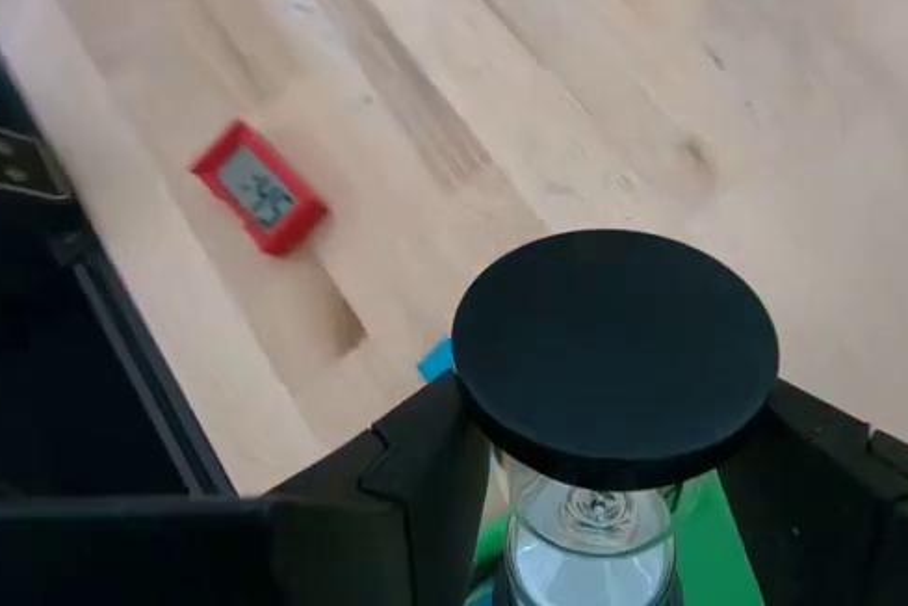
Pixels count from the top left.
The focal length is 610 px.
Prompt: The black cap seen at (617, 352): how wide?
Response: about 4.3 centimeters

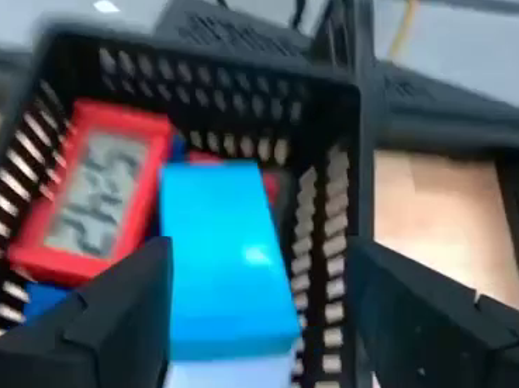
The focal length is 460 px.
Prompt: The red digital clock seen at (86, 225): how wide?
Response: about 3.3 centimeters

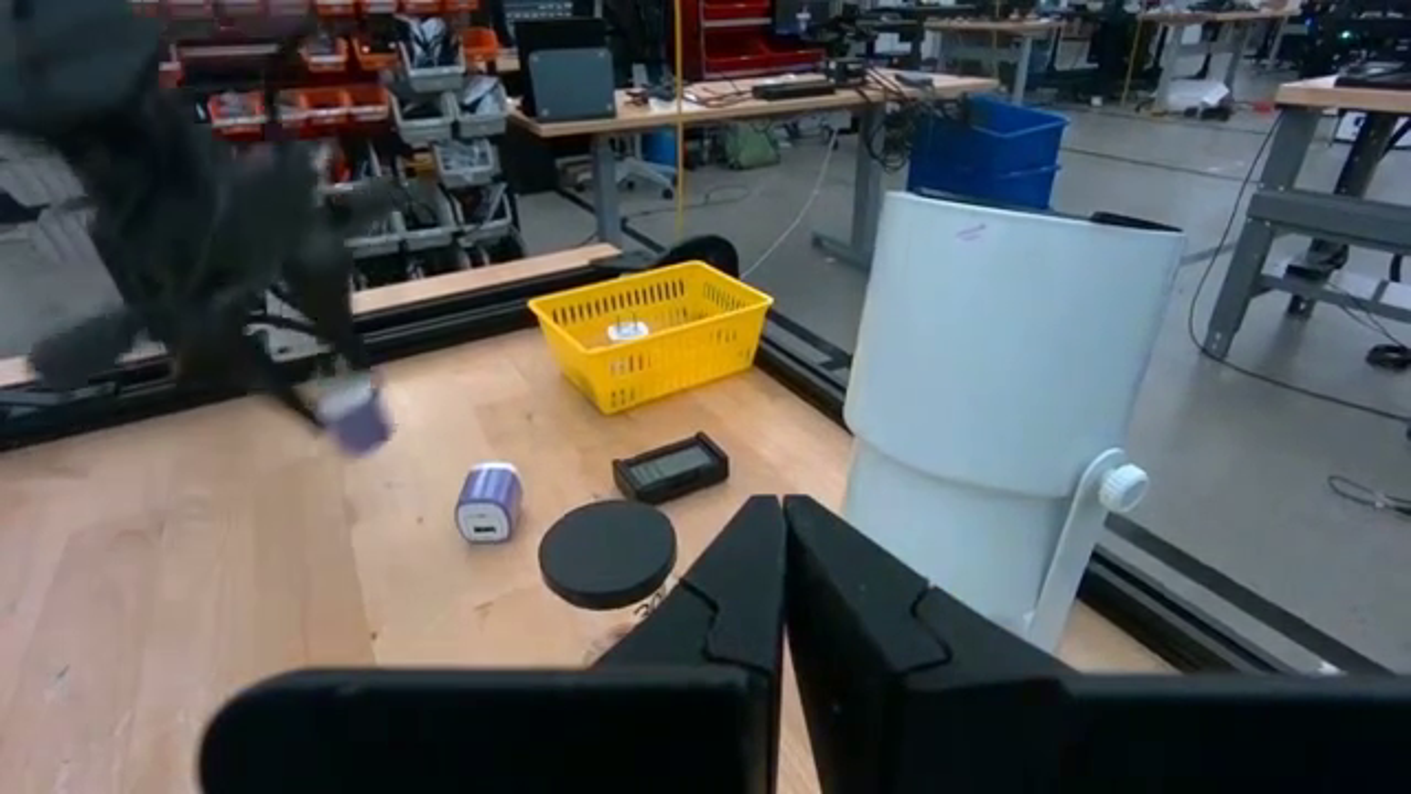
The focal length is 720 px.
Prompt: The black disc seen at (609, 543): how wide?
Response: about 4.7 centimeters

